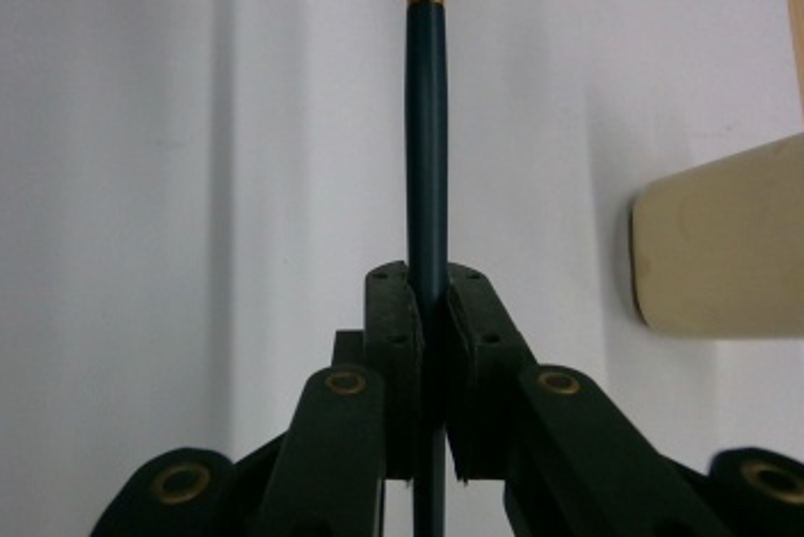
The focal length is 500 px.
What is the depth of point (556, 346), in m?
0.23
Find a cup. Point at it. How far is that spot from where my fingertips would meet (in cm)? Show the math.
Where the fingertips would meet: pixel (419, 302), depth: about 11.2 cm
Cup: pixel (754, 245), depth: about 20.0 cm
Forward = object depth - fingertip depth = 20.0 - 11.2 = 8.8 cm
Right of the fingertips: about 14.3 cm
Down from the fingertips: about -1.8 cm
Total distance = sqrt(forward^2 + right^2 + down^2) = sqrt(8.8^2 + 14.3^2 + (-1.8)^2) = 16.9 cm
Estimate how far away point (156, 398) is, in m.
0.15
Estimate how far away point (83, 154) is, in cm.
15.3
